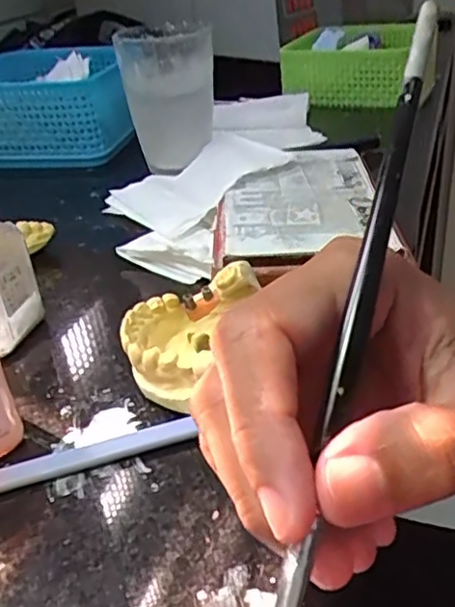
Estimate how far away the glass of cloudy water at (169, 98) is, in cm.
45.6
